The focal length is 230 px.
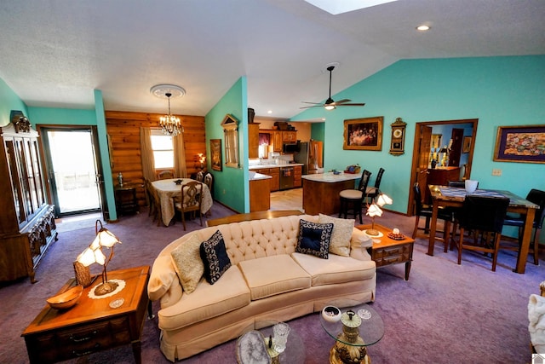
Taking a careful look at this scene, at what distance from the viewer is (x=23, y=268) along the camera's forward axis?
2.90 m

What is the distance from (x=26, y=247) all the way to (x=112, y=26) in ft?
9.87

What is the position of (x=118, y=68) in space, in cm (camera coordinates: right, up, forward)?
(-262, 193, 392)

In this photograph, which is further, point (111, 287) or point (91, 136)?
point (91, 136)

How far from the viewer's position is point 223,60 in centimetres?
400

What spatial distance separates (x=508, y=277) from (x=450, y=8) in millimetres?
3344

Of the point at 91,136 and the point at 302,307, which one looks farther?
the point at 91,136

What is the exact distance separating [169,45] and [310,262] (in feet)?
11.9

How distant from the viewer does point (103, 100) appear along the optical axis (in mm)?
5109

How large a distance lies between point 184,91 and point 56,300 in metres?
4.44

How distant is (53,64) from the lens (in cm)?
355

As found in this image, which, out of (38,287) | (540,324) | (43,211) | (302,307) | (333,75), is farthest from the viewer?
(333,75)

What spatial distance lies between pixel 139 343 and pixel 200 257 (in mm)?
762

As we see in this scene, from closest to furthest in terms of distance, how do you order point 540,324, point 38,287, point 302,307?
1. point 540,324
2. point 302,307
3. point 38,287

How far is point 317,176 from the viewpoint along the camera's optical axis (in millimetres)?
5590

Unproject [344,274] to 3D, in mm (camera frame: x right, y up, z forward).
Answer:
(731, -934, 2334)

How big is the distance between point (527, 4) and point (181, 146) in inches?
266

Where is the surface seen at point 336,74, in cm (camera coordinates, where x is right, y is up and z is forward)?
(145, 242, 520)

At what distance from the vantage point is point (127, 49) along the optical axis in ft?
11.2

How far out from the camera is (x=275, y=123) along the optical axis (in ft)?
27.6

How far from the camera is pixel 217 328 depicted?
1979 mm

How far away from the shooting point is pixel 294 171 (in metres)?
8.52

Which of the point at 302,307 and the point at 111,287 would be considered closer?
the point at 111,287
